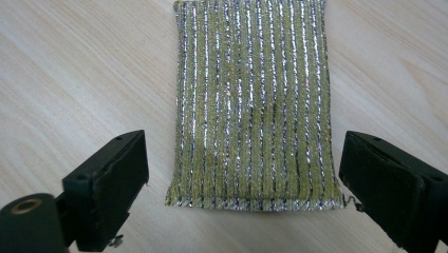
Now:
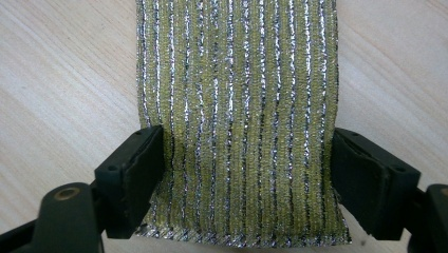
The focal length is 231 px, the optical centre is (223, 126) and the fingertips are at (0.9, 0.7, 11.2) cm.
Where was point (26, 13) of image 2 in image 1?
[86, 31]
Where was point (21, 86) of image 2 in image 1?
[76, 86]
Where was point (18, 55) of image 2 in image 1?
[76, 62]
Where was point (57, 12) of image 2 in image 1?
[109, 31]
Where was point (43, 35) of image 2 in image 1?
[97, 47]
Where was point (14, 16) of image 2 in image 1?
[76, 33]
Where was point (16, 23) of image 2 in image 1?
[77, 39]
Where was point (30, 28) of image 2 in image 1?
[87, 43]
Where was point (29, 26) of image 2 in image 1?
[86, 41]
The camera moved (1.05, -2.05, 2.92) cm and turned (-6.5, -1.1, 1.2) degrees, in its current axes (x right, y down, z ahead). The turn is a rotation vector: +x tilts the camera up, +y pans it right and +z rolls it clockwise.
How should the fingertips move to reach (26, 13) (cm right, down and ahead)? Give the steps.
Same point in image 1: (86, 31)
Lens distortion: small
Without the rotation = (86, 31) rotated by (6.5, 1.1, -1.2) degrees = (82, 3)
Disparity in x = 82 − 26 = 56 px
Pixels from centre = 82 − 223 = -141 px
Depth = (focal length × move right − pixels from centre × move ahead) / disparity = (231 × 1.05 − (-141) × 2.92) / 56 = (242.55 − (-411.72)) / 56 = 654.27 / 56 = 11.7 cm
Right of the camera = (x − centre x) × depth / focal length = (26 − 223) × 11.7 / 231 = -10.0 cm
Down from the camera = (y − centre y) × depth / focal length = (13 − 126) × 11.7 / 231 = -5.7 cm
From the fingertips = (right, down, depth) − fingertips = (-10.0, -5.7, 11.7) − (0.9, 0.7, 11.2) = (-10.9, -6.4, 0.5) cm
Is that point where the fingertips would close? no
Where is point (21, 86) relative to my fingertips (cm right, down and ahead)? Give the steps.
Same point in image 1: (76, 86)
Lens distortion: small
Without the rotation = (76, 86) rotated by (6.5, 1.1, -1.2) degrees = (77, 62)
Disparity in x = 77 − 21 = 56 px
Pixels from centre = 77 − 223 = -146 px
Depth = (focal length × move right − pixels from centre × move ahead) / disparity = (231 × 1.05 − (-146) × 2.92) / 56 = (242.55 − (-426.32)) / 56 = 668.87 / 56 = 11.9 cm
Right of the camera = (x − centre x) × depth / focal length = (21 − 223) × 11.9 / 231 = -10.4 cm
Down from the camera = (y − centre y) × depth / focal length = (86 − 126) × 11.9 / 231 = -2.1 cm
From the fingertips = (right, down, depth) − fingertips = (-10.4, -2.1, 11.9) − (0.9, 0.7, 11.2) = (-11.3, -2.8, 0.7) cm
Is that point where the fingertips would close? no
